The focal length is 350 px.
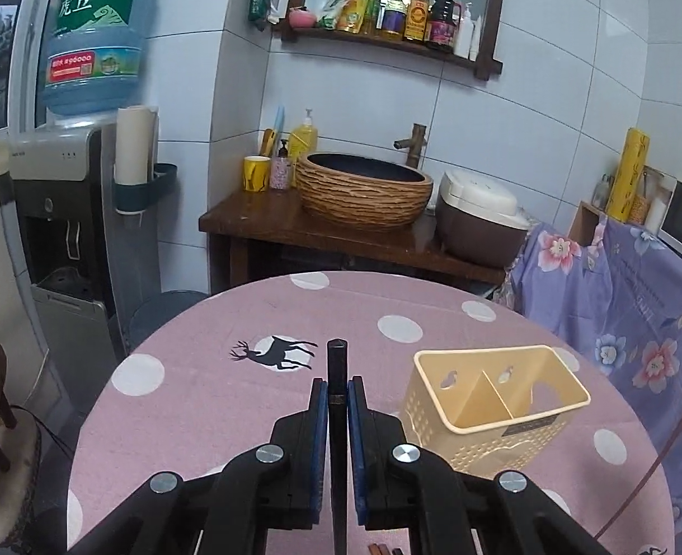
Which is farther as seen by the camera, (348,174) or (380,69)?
(380,69)

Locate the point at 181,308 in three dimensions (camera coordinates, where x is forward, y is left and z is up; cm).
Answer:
(89.3, 44.9, -8.2)

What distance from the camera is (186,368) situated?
1.232 ft

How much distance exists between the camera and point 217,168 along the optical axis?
0.87 m

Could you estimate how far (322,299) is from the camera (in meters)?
0.56

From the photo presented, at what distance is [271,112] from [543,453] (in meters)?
1.22

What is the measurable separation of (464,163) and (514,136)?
228 mm

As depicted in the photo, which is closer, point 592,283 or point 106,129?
point 106,129

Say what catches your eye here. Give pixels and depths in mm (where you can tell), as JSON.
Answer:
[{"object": "pink dotted tablecloth", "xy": [225, 373], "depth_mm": 383}, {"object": "dark chopstick", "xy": [337, 485]}]

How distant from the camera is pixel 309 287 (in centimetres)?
58.9

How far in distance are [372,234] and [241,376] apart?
559 millimetres

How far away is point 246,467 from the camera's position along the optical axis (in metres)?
0.07

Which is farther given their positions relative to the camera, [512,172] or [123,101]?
[512,172]

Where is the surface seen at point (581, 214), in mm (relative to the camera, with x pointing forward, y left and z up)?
(1136, -979, 275)

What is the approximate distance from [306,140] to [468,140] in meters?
0.57

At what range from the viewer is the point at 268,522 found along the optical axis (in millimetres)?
58

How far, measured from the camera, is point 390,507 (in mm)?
58

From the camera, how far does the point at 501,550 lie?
4.5cm
